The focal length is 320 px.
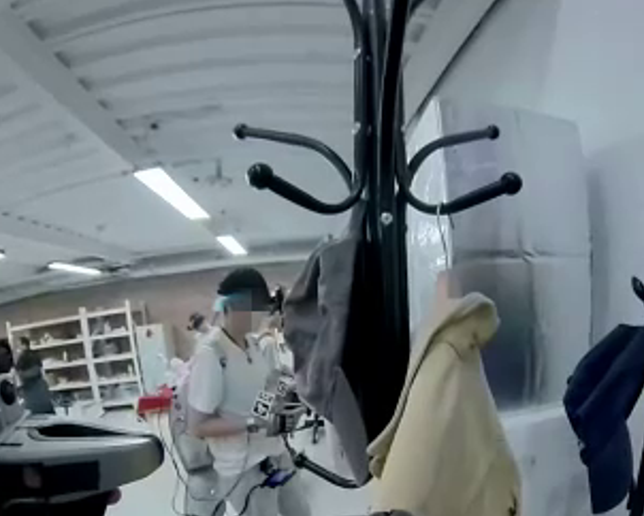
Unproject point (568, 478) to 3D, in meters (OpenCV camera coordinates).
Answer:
(0.545, 0.472, 0.465)

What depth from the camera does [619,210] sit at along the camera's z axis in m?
0.58

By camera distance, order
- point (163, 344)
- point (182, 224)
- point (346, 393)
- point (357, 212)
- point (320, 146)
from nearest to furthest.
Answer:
point (346, 393)
point (357, 212)
point (320, 146)
point (182, 224)
point (163, 344)

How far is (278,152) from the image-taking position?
2.83 meters

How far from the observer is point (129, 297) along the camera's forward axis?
548.1cm

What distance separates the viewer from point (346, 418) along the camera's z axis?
0.29 meters

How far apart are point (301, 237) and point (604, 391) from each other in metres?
5.06

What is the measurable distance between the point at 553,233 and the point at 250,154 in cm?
263.3

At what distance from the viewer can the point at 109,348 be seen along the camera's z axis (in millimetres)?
5397

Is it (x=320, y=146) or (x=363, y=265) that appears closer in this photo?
(x=363, y=265)

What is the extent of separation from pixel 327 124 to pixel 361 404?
8.317 ft

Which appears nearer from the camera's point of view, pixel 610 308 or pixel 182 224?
pixel 610 308

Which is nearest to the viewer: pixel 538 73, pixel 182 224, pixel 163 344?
pixel 538 73

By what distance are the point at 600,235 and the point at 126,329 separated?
253.75 inches

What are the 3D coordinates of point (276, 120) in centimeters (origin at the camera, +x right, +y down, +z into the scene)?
(-34.7, -100.1, 242.0)

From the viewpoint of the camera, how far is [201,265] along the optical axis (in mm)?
5383

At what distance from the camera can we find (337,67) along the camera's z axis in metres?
1.88

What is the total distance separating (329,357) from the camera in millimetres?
302

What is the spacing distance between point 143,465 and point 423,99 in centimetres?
204.4

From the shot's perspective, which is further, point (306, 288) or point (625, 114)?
point (625, 114)

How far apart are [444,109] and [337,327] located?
1.775ft

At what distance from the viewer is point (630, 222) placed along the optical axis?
54.9 cm

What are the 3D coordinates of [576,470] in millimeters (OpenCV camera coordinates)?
(568, 454, 468)
